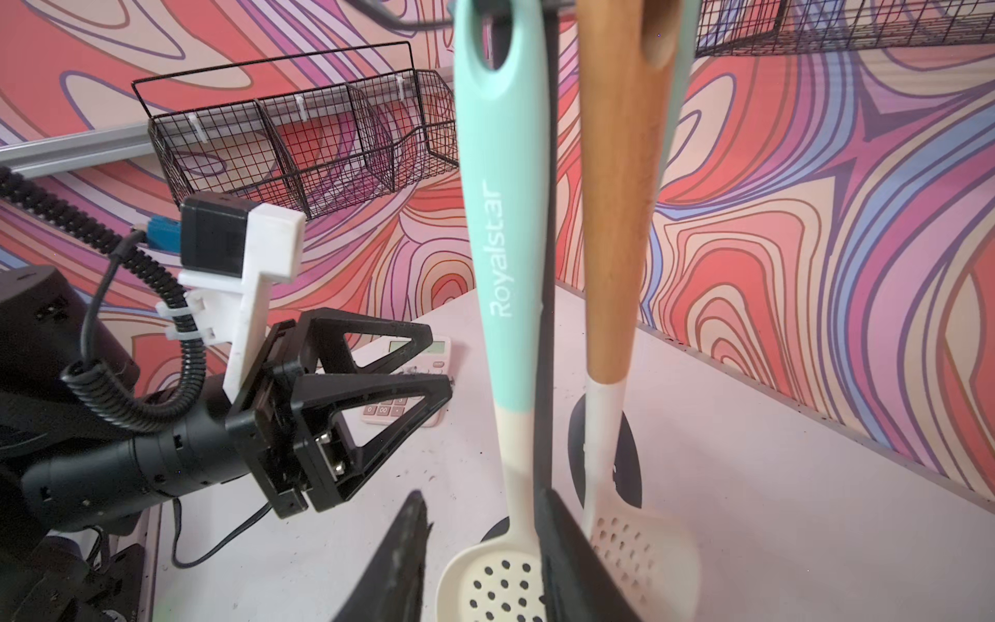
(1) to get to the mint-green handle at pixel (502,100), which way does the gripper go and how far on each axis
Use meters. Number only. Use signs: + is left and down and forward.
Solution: -0.003, -0.091, 0.009
